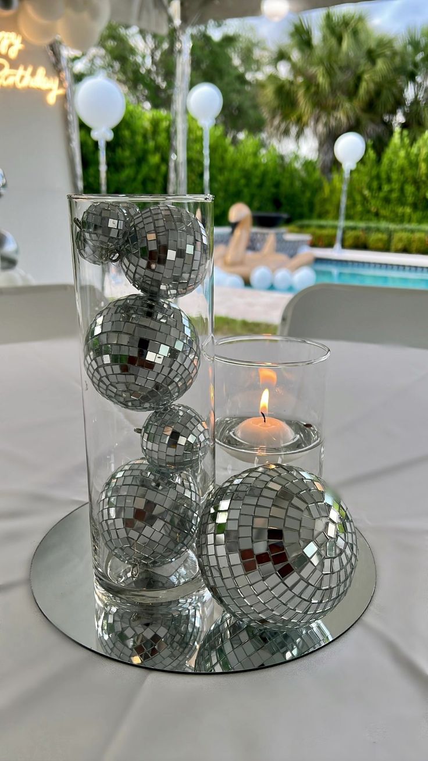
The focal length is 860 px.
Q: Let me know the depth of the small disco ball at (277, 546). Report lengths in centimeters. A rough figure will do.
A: 49 cm
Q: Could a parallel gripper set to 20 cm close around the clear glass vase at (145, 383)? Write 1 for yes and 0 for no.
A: 1
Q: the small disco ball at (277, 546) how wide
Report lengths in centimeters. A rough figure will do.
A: 10 cm
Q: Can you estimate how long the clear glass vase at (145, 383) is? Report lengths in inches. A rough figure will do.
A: 10 in
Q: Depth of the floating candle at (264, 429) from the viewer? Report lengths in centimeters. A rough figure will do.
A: 65 cm
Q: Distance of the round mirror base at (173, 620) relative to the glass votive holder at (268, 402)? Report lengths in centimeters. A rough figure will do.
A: 21 cm
